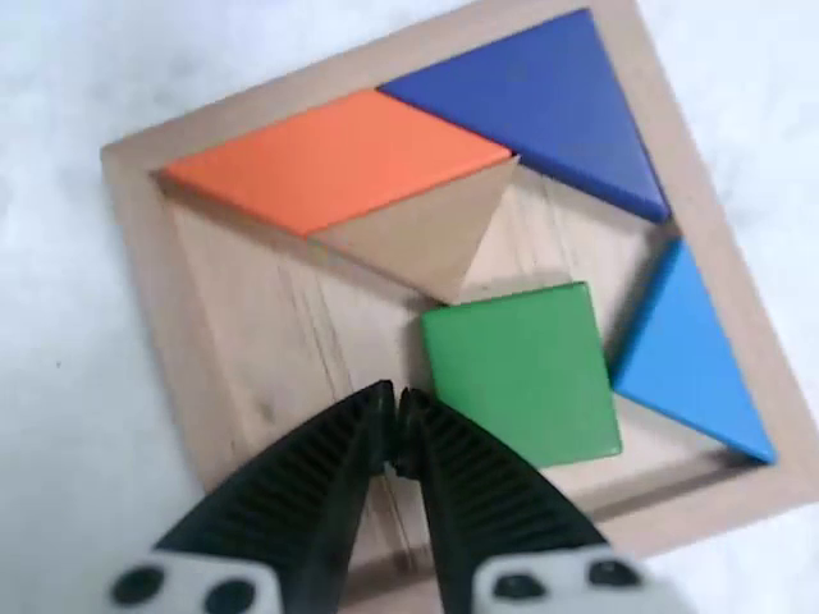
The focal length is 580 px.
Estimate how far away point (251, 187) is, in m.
0.137
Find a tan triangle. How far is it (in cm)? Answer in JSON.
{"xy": [417, 236], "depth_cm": 13.7}
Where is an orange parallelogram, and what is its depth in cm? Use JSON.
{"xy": [337, 155], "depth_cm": 13.7}
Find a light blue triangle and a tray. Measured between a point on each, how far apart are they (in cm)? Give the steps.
Light blue triangle: pixel (692, 352), depth ≈ 13.6 cm
Tray: pixel (138, 269), depth ≈ 13.9 cm
Gap across the image ≈ 13.3 cm
Depth gap = 13.9 − 13.6 = 0.3 cm
Total distance = √(gap across the image² + depth gap²) = √(13.3² + 0.3²) = 13.3 cm
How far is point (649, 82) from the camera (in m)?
0.139
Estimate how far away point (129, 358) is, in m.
0.144
